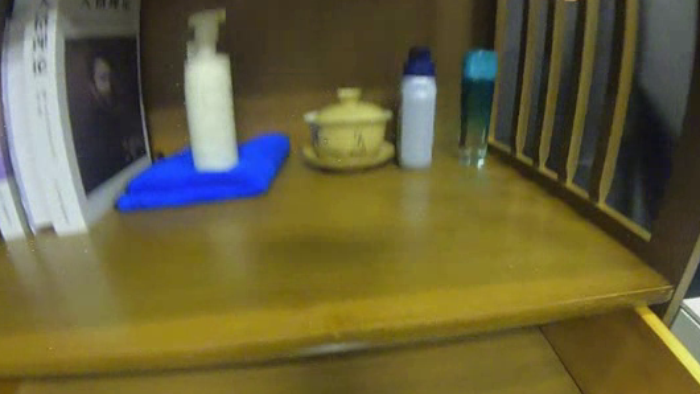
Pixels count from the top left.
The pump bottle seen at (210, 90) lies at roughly 36.1 cm from the camera.
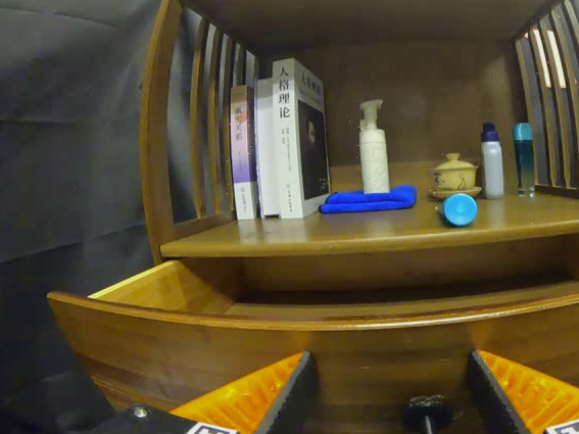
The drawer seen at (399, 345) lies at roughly 12.6 cm from the camera.
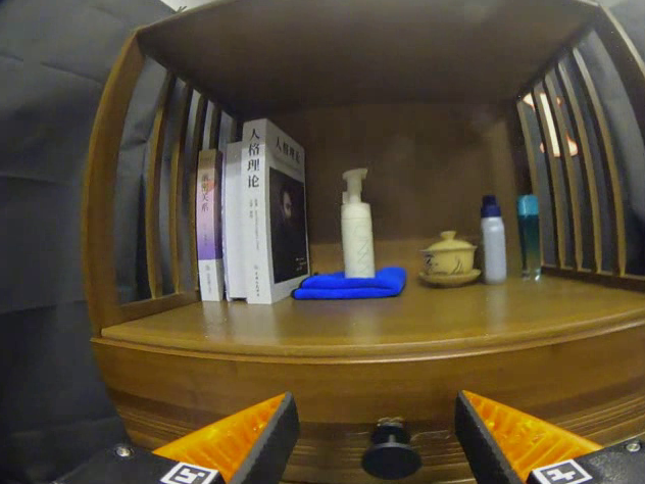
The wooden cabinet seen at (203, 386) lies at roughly 21.3 cm from the camera.
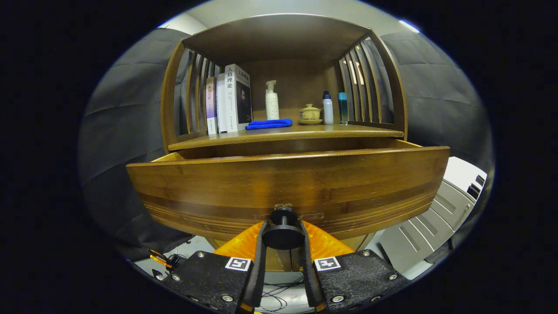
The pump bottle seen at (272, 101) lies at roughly 43.1 cm from the camera.
